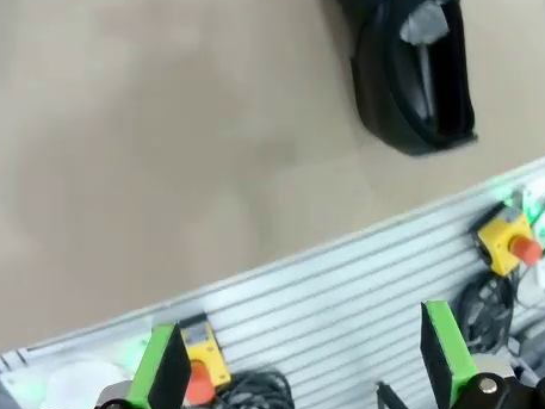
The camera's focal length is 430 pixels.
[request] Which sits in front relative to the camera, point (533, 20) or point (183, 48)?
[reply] Point (183, 48)
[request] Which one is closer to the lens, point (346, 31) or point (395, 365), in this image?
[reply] Point (346, 31)
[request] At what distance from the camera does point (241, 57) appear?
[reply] Approximately 312 mm
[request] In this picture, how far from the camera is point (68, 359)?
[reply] Approximately 495 mm
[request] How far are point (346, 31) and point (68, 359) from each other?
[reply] Approximately 498 mm
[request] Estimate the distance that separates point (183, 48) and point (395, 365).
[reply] Approximately 606 mm
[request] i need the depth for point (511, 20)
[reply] Approximately 361 mm
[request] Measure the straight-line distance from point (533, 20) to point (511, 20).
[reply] Approximately 37 mm
